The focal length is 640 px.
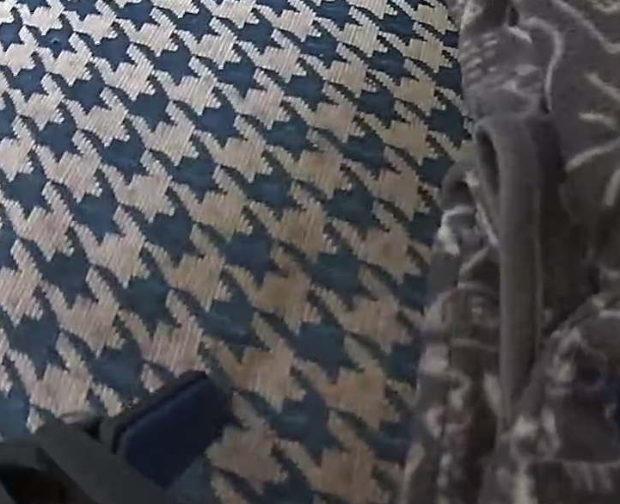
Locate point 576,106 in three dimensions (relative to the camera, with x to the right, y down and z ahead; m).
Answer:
(0.063, -0.035, 0.141)

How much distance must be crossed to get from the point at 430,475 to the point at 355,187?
0.298 ft

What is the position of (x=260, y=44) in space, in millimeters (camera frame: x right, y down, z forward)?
(-20, -76, 227)

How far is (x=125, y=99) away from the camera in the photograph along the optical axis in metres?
0.210

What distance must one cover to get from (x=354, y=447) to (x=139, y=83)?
0.141 metres

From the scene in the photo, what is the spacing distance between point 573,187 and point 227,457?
0.104m

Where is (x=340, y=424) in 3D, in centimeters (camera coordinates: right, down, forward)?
(0.7, 4.3, 15.6)

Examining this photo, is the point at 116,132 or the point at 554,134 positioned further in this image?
the point at 116,132

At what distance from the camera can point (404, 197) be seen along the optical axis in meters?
0.195

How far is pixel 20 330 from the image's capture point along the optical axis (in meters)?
0.161

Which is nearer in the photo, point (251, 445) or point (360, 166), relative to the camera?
point (251, 445)

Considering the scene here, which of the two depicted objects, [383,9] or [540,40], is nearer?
[540,40]

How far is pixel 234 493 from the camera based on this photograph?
145 mm

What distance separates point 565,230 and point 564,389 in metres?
0.037

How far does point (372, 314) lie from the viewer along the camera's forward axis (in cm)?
17.4

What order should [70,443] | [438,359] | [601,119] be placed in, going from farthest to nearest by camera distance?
[438,359] > [601,119] > [70,443]

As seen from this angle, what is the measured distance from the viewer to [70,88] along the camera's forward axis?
21.0 cm

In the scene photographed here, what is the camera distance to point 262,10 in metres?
0.237

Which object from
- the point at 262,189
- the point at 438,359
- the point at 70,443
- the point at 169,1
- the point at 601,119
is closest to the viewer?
the point at 70,443

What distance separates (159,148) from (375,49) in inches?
3.50

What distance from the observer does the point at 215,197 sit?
19.1cm

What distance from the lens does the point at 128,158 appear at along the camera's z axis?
0.196m

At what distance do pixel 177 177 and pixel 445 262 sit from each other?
85mm
